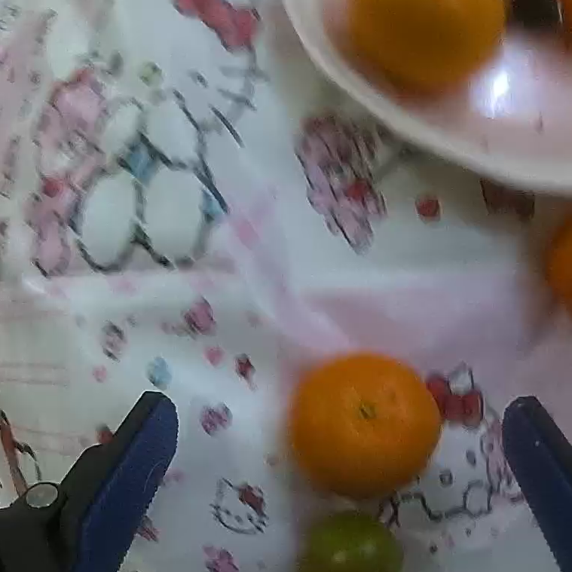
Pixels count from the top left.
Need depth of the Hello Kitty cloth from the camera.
14.4 cm.
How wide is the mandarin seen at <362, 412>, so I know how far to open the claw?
4.3 cm.
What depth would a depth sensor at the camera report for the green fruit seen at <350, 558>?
11.5 cm.
